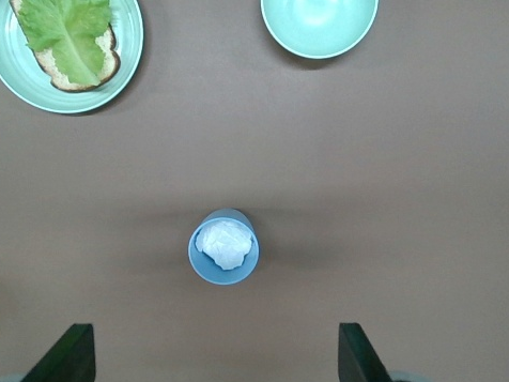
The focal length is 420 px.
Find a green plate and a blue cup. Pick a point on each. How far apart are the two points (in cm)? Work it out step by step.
Green plate: at (13, 61), depth ≈ 52.7 cm
Blue cup: at (203, 264), depth ≈ 49.6 cm
Offset in the image plane ≈ 35.3 cm
Depth offset = 52.7 − 49.6 = 3.1 cm
Total distance = √(offset in the image plane² + depth offset²) = √(35.3² + 3.1²) = 35.4 cm
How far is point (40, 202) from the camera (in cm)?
56.3
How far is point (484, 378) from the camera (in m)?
0.594
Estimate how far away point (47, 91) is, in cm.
53.3
